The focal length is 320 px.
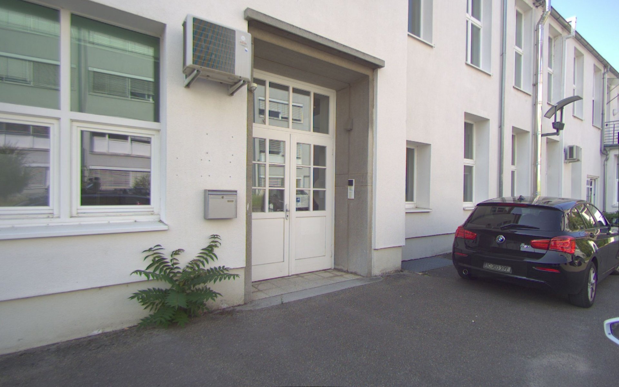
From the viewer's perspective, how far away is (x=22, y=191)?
9.96ft

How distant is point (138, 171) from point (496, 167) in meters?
9.32

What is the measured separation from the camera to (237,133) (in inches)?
154

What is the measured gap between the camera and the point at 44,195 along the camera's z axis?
3.11 metres

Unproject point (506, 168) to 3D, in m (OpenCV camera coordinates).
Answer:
(5.94, -0.80, 9.70)

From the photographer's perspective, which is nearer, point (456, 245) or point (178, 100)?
point (178, 100)

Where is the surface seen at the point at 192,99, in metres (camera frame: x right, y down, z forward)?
(-1.34, -1.04, 3.57)

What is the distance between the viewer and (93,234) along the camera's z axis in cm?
305

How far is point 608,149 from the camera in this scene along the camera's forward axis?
50.8 feet

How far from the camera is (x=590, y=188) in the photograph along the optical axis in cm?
1570

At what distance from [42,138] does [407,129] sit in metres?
6.05

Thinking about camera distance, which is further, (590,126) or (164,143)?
(590,126)

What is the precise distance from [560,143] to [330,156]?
11.7 metres

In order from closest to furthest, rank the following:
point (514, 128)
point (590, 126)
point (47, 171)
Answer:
point (47, 171)
point (514, 128)
point (590, 126)

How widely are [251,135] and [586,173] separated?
17141 millimetres

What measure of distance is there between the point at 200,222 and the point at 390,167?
3.45m

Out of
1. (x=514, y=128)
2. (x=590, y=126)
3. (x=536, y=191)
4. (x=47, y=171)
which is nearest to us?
(x=47, y=171)

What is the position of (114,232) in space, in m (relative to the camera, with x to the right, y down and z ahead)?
(-1.96, 0.35, 3.15)

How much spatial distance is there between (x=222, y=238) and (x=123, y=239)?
3.35 ft

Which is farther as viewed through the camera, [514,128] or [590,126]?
[590,126]

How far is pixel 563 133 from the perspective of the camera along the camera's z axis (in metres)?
12.8

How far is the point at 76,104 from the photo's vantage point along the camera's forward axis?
325 centimetres

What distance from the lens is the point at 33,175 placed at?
3.10 meters
